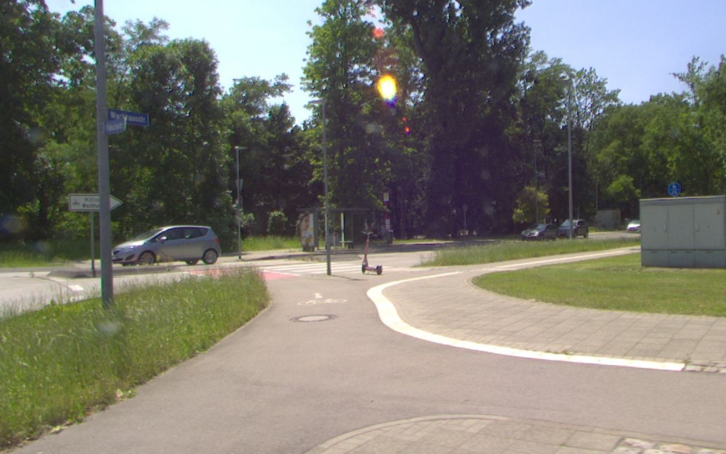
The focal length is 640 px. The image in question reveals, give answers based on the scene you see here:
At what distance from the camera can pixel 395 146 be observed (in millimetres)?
48611

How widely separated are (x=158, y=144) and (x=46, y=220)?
19.2 metres

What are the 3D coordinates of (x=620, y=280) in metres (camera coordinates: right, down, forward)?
(5.24, 1.06, 12.56)

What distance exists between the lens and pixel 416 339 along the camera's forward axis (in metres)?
7.76

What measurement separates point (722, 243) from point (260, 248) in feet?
95.0

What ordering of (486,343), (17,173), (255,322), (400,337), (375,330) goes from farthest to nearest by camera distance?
(17,173) > (255,322) > (375,330) > (400,337) > (486,343)

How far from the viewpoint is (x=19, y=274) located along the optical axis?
21.5 m

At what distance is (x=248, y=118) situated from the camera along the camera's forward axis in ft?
178

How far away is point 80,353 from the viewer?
609 centimetres

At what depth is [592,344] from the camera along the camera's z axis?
22.1 ft

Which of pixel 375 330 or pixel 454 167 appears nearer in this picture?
pixel 375 330

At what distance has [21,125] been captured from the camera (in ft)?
118

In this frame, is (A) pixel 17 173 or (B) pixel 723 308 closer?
(B) pixel 723 308

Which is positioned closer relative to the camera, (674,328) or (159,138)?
(674,328)

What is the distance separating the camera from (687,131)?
48.7 metres

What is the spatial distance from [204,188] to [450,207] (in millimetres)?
21157

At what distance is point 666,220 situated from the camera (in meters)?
15.0

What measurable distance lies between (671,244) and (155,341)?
41.2 feet

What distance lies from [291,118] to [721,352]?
56.3 meters

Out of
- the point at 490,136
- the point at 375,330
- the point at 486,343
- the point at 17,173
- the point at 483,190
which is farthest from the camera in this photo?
the point at 483,190

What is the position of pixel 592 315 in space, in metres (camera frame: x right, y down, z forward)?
(3.20, 1.18, 8.62)

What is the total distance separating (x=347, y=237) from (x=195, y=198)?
11530 millimetres

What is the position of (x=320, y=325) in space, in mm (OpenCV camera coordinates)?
(-596, 1363, 9329)
